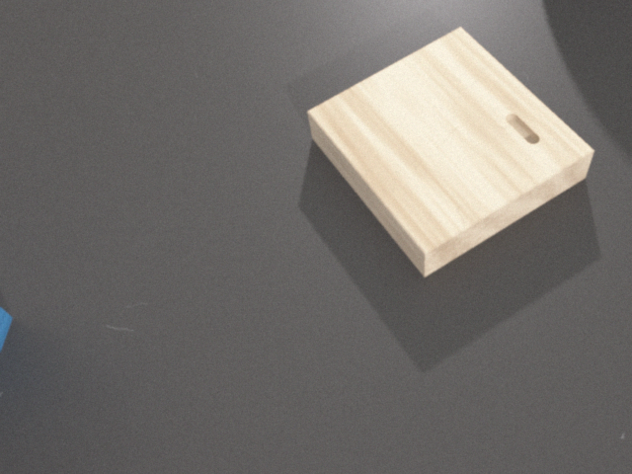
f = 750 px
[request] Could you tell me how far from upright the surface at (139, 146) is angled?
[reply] 90 degrees
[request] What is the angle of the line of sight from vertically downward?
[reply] 31 degrees
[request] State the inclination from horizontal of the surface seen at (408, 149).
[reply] 0 degrees
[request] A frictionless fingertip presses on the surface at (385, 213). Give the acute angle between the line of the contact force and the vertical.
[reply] 89 degrees
